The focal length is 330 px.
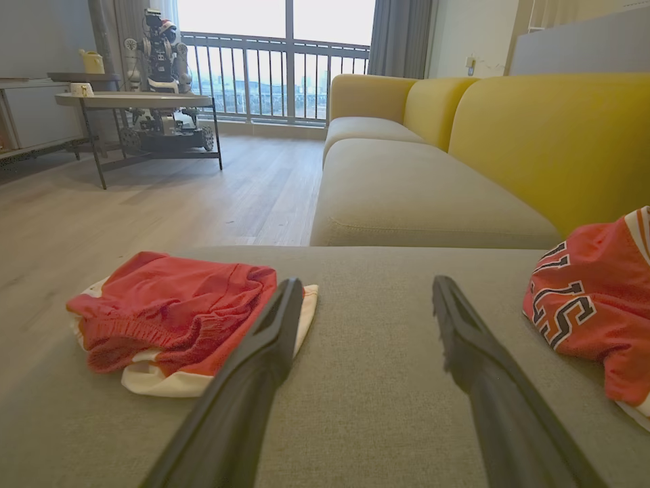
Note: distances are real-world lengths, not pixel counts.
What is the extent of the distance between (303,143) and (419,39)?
5.044 ft

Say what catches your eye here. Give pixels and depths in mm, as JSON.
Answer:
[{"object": "table", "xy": [134, 102], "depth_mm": 1843}, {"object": "shorts", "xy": [168, 311], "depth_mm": 298}]

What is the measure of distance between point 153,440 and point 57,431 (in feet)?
0.243

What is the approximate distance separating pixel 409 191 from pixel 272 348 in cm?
81.1

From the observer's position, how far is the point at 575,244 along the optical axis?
0.289 metres

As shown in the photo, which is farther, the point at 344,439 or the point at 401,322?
the point at 401,322

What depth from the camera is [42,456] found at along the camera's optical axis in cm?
22.5

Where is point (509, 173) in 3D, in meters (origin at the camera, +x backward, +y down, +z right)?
(-1.017, -0.232, 0.598)

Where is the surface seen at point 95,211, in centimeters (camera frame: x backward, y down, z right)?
(-166.5, -15.2, -106.7)

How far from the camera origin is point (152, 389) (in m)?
0.252

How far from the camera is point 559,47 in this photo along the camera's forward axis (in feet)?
4.089

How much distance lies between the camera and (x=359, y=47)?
3512 millimetres

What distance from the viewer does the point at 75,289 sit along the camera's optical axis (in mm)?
1082

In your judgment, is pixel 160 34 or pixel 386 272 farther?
pixel 160 34

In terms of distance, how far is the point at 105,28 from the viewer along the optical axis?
9.363 feet

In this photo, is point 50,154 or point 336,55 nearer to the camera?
point 50,154

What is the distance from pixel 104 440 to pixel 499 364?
0.272 metres

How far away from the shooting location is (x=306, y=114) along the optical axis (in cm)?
386.1
